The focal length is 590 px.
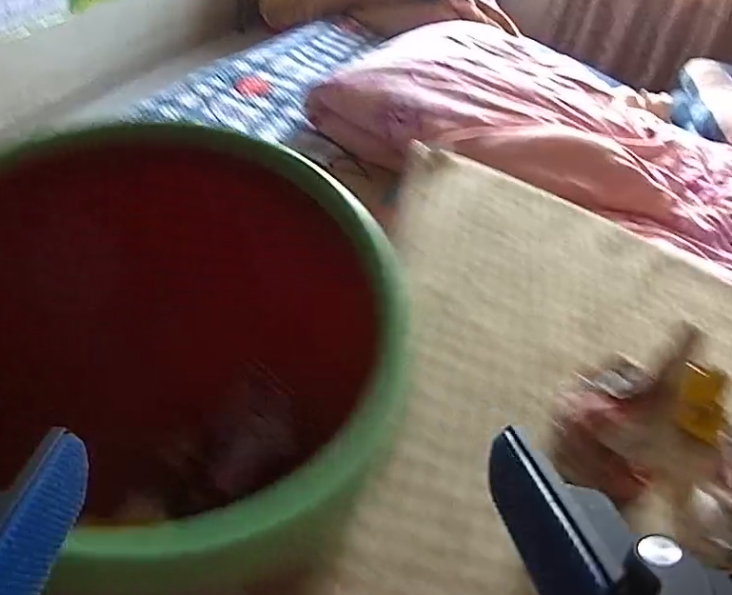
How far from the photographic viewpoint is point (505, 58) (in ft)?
4.101

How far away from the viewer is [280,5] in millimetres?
1677

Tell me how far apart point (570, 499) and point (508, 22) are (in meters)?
1.872

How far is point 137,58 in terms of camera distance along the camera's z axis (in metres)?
2.027

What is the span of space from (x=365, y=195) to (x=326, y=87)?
23.0 cm

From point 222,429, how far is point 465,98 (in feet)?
2.828

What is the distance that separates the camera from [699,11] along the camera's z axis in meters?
2.189

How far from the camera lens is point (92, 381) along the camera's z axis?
1.105 ft

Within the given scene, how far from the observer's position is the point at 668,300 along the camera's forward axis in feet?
1.281

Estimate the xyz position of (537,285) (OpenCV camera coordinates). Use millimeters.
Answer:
(107, -7, 356)

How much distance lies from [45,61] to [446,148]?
1.391 metres

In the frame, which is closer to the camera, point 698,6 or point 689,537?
point 689,537

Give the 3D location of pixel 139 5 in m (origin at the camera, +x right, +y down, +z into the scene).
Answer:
(-0.822, -1.098, 1.880)

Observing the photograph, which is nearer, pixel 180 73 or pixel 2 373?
pixel 2 373

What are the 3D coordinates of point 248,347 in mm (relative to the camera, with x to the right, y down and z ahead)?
(-67, 29, 332)

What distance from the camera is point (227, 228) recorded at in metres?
0.304

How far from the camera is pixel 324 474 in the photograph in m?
0.173

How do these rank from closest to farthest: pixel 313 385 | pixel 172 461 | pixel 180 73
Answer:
pixel 313 385 → pixel 172 461 → pixel 180 73

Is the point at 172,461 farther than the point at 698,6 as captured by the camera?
No

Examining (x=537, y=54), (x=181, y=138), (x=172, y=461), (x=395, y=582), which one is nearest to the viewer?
(x=395, y=582)

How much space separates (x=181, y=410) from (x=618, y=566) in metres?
0.328

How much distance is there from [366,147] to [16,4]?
119.0 cm

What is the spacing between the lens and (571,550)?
0.078 metres
